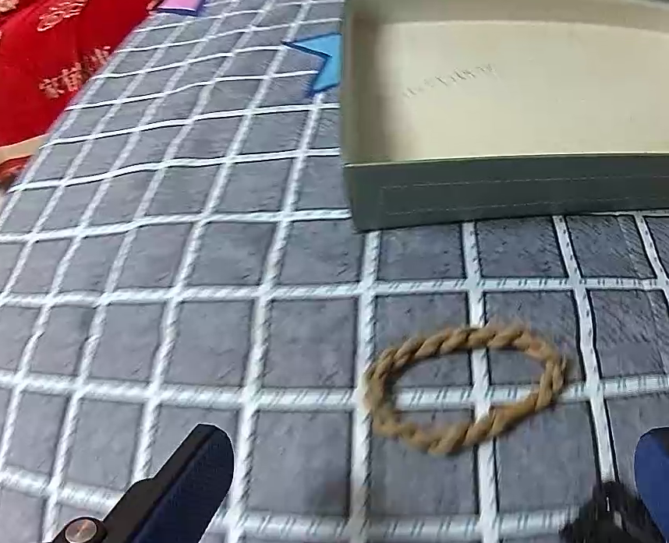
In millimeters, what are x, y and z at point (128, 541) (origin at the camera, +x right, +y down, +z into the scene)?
(-37, 44, 67)

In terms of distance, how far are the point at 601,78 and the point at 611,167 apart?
0.13m

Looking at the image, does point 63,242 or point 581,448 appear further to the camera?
point 63,242

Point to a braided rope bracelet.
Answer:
(465, 390)

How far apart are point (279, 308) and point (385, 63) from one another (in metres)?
0.18

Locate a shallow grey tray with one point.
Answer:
(597, 184)

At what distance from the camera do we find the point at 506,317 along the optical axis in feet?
0.54

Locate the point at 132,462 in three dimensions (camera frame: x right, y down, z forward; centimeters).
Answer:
(-7.6, 6.7, 15.5)

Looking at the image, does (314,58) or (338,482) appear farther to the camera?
(314,58)

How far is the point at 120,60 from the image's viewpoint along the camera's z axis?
367mm

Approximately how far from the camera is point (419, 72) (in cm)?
27.0

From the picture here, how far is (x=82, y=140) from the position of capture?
0.29m

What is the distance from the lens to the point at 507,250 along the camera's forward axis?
0.599 feet

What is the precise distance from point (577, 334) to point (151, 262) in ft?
0.60

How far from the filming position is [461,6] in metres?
0.31

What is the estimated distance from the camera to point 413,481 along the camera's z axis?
136 millimetres

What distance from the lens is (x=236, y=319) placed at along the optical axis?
184 millimetres

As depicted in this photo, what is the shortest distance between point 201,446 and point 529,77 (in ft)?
0.86

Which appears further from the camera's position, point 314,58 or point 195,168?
point 314,58
